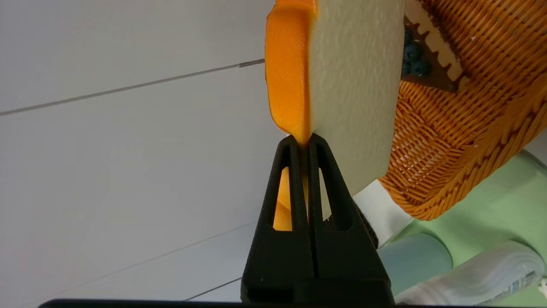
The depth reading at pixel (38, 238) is 15 inches.
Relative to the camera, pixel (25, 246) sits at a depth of 15 inches.
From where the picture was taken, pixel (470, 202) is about 12 inches away.
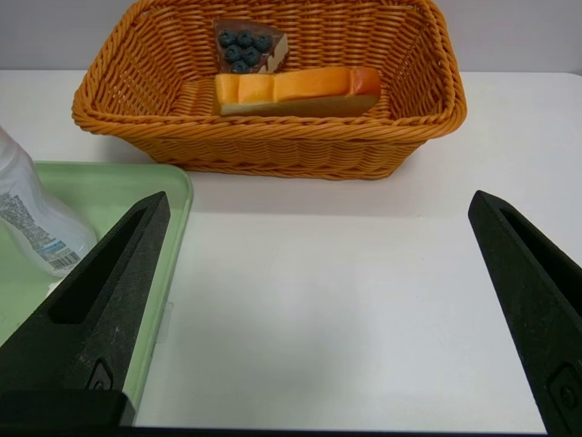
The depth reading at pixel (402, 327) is 11 inches.
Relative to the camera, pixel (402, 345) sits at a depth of 11 inches.
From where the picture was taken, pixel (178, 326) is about 11 inches away.
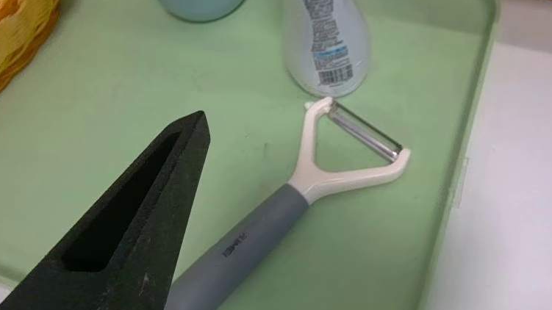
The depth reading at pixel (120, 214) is 4 inches.
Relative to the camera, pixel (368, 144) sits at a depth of 10 inches.
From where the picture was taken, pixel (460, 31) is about 11 inches away.
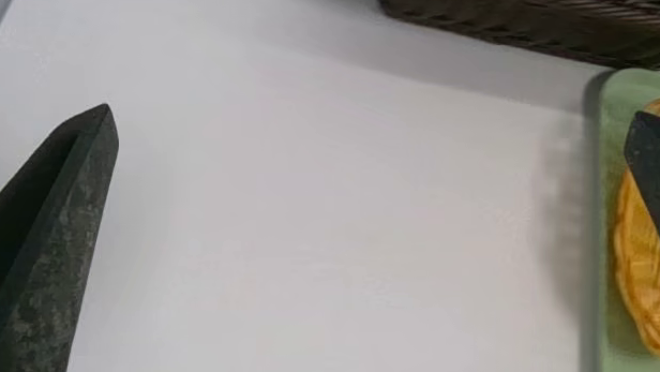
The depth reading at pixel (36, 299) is 3 inches.
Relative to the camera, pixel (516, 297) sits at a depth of 17 inches.
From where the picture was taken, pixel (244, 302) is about 16 inches away.
